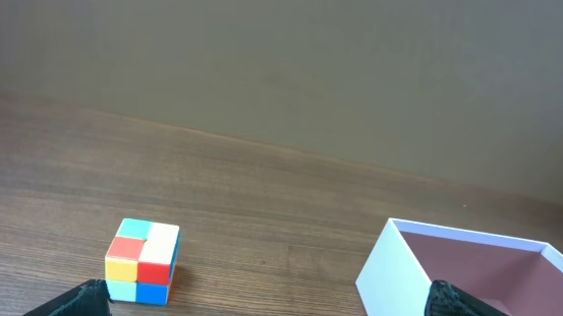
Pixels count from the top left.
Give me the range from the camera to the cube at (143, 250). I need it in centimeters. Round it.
26 centimeters

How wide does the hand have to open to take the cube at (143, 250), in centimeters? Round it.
5 centimeters

